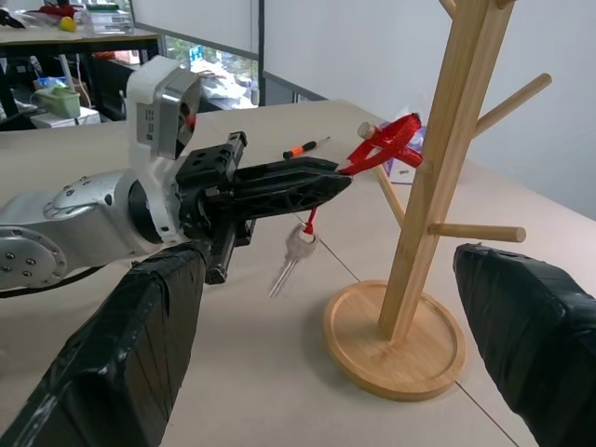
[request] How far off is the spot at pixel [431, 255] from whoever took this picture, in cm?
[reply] The spot at pixel [431, 255] lies at roughly 26 cm from the camera.
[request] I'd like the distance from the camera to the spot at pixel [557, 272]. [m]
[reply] The spot at pixel [557, 272] is at a depth of 0.07 m.
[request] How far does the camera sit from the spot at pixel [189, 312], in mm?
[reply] Looking through the camera, the spot at pixel [189, 312] is about 87 mm away.
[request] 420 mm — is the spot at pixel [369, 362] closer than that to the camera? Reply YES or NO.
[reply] YES
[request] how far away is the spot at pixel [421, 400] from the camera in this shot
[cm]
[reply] Looking through the camera, the spot at pixel [421, 400] is about 27 cm away.
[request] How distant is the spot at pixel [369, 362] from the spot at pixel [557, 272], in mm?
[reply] A straight line from the spot at pixel [557, 272] to the spot at pixel [369, 362] would be 225 mm long.
